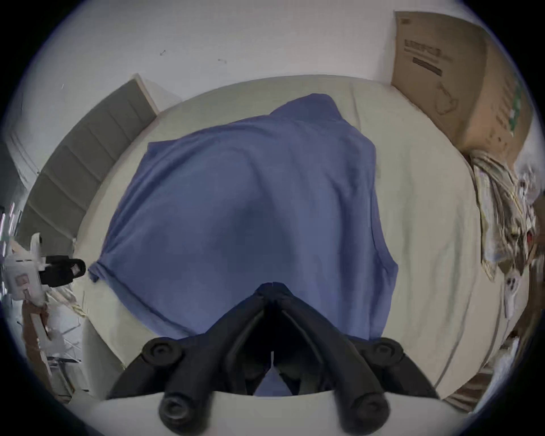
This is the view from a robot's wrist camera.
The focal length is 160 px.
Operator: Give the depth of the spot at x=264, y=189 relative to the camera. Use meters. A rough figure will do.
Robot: ~0.24 meters
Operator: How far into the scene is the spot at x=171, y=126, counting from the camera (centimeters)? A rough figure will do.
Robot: ~49 centimeters
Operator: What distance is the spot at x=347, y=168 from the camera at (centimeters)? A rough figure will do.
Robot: ~24 centimeters
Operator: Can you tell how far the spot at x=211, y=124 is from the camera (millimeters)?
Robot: ~404 millimeters
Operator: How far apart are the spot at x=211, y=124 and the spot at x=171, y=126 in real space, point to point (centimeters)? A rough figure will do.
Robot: ~25 centimeters
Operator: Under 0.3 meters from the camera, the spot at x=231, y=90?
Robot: No
